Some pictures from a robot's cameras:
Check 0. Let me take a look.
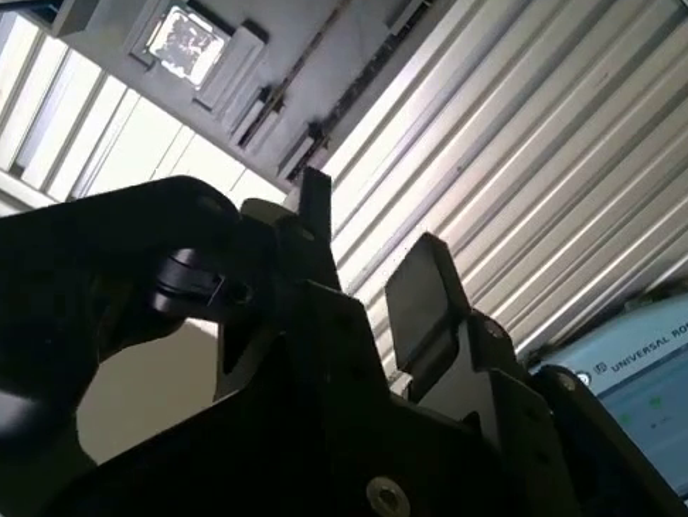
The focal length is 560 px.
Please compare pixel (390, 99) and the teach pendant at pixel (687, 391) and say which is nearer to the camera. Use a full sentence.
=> Of the two, pixel (390, 99) and the teach pendant at pixel (687, 391), the one nearest the camera is pixel (390, 99).
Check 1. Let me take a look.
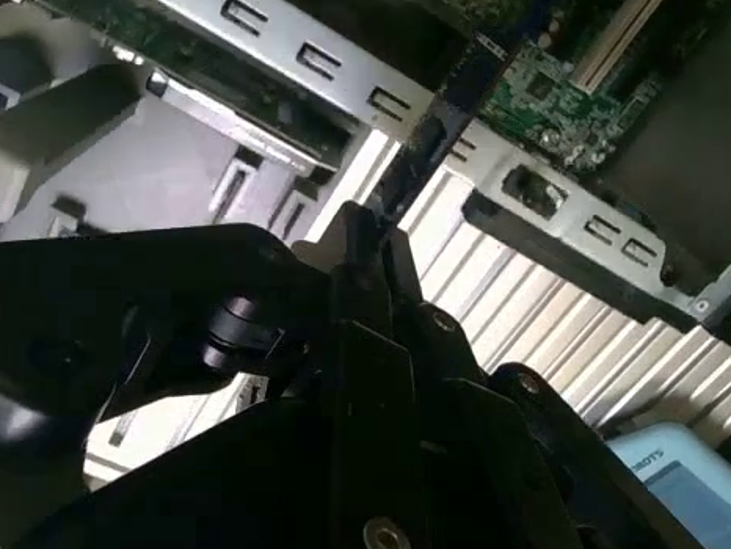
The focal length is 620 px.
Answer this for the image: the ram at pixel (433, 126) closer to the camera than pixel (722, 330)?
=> yes
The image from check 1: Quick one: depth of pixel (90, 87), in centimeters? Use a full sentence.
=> The distance between the lens and pixel (90, 87) is 30.2 cm.
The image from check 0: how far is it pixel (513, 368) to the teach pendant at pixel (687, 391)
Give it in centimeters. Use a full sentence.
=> A straight line from pixel (513, 368) to the teach pendant at pixel (687, 391) would be 39.8 cm long.
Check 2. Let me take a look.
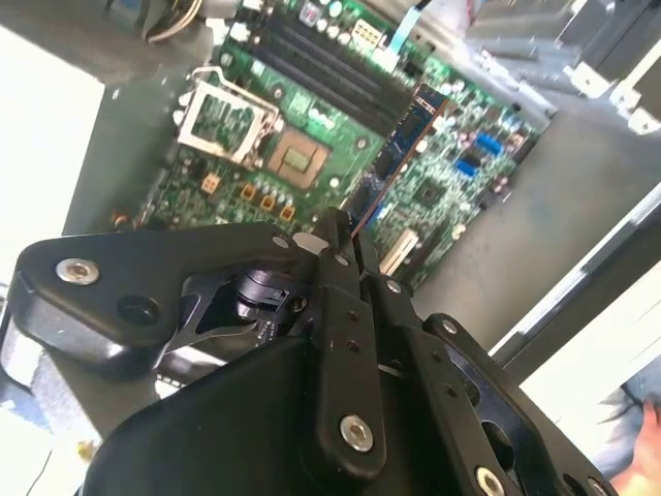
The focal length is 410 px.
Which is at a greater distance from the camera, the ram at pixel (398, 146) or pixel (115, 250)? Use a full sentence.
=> Out of the ram at pixel (398, 146) and pixel (115, 250), the one further from the camera is the ram at pixel (398, 146).
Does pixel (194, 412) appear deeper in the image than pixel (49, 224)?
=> no
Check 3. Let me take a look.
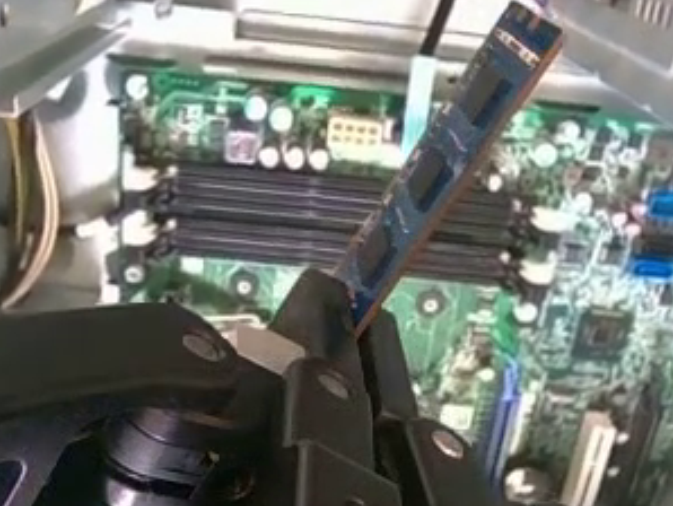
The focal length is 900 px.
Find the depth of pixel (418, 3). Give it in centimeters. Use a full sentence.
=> In camera coordinates, pixel (418, 3) has a depth of 33.5 cm.
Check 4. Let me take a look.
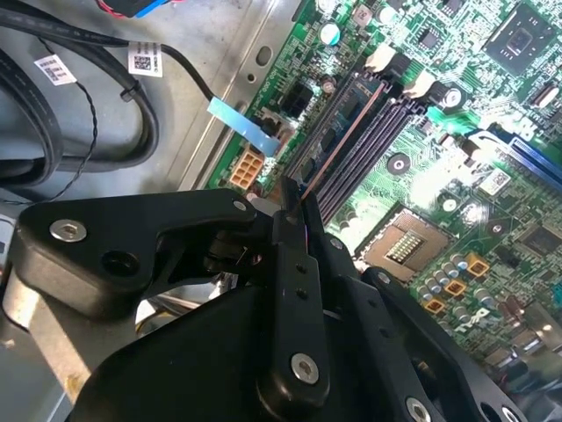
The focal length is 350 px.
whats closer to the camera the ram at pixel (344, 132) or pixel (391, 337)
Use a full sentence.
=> Depth-wise, of the ram at pixel (344, 132) and pixel (391, 337), the nearer is pixel (391, 337).
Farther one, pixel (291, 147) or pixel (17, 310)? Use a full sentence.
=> Of the pair pixel (291, 147) and pixel (17, 310), the one farther out is pixel (291, 147).
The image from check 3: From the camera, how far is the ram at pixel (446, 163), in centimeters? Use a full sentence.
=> The ram at pixel (446, 163) lies at roughly 14.4 cm from the camera.
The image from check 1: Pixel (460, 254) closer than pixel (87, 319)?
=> no
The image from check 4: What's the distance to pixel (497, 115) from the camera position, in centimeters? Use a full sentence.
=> The camera is separated from pixel (497, 115) by 16.8 cm.
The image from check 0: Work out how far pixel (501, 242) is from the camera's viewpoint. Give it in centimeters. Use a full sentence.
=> The estimated depth of pixel (501, 242) from the camera is 39.9 cm.
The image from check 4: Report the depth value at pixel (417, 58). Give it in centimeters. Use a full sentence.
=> Pixel (417, 58) appears at a camera distance of 15.5 cm.
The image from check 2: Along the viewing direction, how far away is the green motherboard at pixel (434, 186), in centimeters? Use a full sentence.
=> The distance between the camera and the green motherboard at pixel (434, 186) comes out to 34.5 cm.
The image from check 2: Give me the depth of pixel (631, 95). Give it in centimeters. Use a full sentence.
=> The depth at pixel (631, 95) is 17.4 cm.
